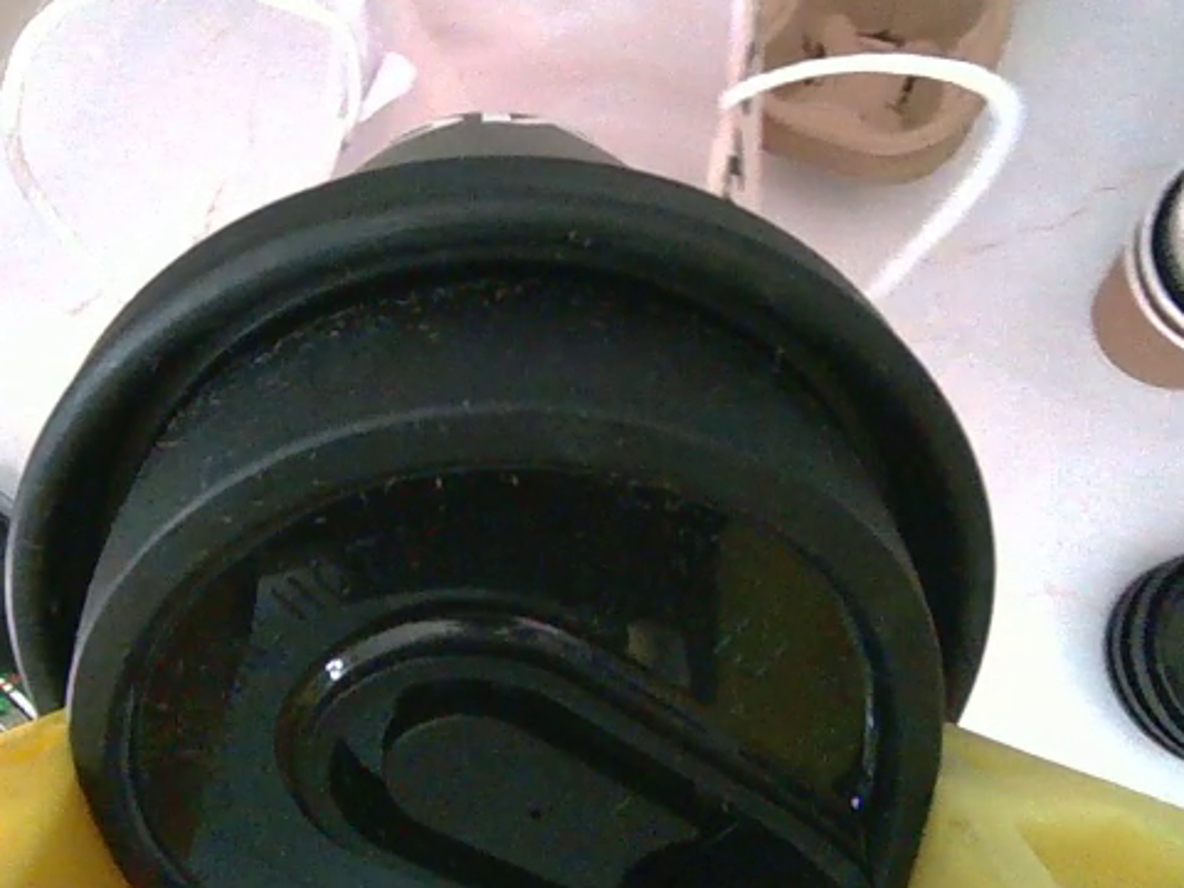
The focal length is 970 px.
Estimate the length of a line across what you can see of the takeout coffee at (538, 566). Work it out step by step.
True size ≈ 8.5 cm
Endpoints: (11, 566), (990, 566)
Size in the image = 990 − 11 = 979 px
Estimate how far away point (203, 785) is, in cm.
7.8
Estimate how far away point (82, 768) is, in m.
0.08
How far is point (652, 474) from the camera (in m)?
0.06
